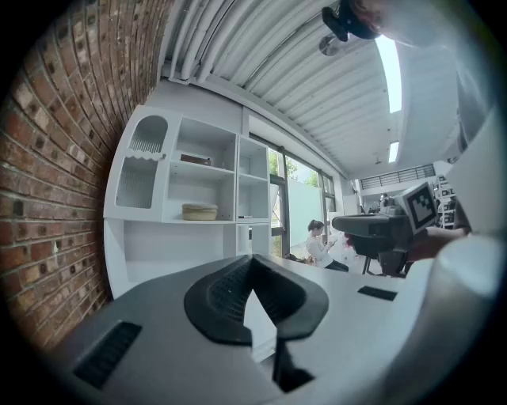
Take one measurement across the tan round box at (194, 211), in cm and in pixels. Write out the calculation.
Actual size ≈ 19.5 cm
Edges: (182, 211), (216, 211)
Size in pixels = 216 - 182 = 34 px
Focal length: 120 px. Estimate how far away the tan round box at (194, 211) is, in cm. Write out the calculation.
Distance = focal length · actual size / size in pixels = 120 · 19.5 / 34 = 68.8 cm
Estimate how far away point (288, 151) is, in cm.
220.7
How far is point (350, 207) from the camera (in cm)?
296.2
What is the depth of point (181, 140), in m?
0.777
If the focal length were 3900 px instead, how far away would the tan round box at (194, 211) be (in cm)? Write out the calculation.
Distance = focal length · actual size / size in pixels = 3900 · 19.5 / 34 = 2236.8 cm
